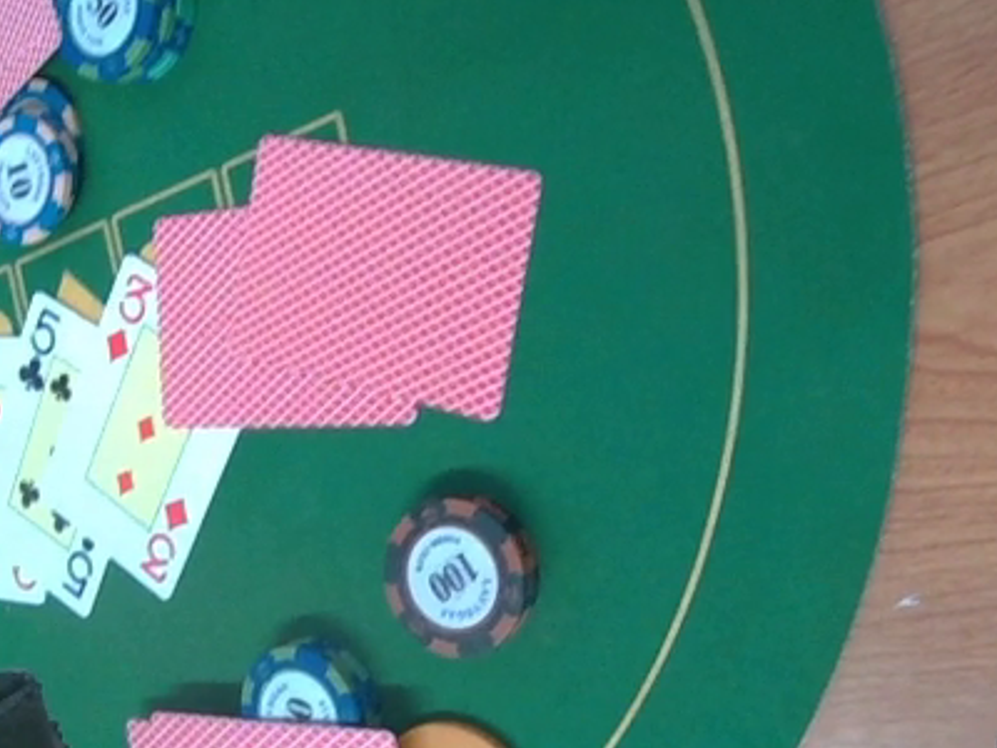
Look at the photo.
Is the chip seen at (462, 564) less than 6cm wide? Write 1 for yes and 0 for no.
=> 1
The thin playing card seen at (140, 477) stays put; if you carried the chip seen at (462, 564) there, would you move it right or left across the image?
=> left
